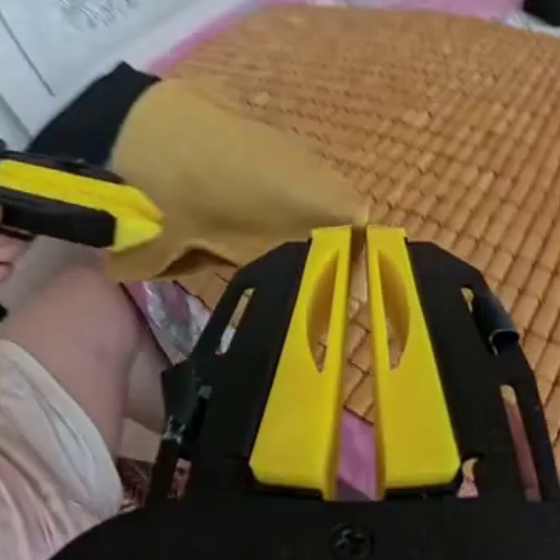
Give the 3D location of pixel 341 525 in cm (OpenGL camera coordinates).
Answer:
(0.7, -3.4, -5.0)

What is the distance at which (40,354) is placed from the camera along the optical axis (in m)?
0.463

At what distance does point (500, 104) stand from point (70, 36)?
1.090 m

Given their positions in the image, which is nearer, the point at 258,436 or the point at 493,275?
the point at 258,436

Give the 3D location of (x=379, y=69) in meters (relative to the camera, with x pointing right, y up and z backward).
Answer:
(0.191, 0.423, -0.711)

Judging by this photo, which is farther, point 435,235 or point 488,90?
point 488,90

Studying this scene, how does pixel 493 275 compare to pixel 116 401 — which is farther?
pixel 116 401

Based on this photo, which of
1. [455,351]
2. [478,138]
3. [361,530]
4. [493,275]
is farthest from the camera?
[478,138]

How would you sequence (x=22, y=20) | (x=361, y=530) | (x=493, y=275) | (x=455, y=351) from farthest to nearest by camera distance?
(x=22, y=20), (x=493, y=275), (x=455, y=351), (x=361, y=530)

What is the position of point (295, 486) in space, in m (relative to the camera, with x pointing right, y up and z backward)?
(0.002, -0.034, -0.062)

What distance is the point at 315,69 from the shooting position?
790 millimetres

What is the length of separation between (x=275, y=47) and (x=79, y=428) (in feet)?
3.037

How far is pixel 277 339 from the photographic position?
84 mm

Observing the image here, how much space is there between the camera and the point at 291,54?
86.6cm

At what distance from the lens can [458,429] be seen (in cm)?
6.3

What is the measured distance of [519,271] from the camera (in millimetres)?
398

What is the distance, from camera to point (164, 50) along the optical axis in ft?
3.562

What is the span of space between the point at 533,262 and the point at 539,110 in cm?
31.1

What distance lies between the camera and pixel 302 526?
5.1cm

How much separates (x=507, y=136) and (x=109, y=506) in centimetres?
73.3

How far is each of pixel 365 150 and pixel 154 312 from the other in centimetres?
41.6

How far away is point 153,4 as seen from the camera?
995 mm

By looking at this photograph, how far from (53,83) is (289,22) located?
693mm
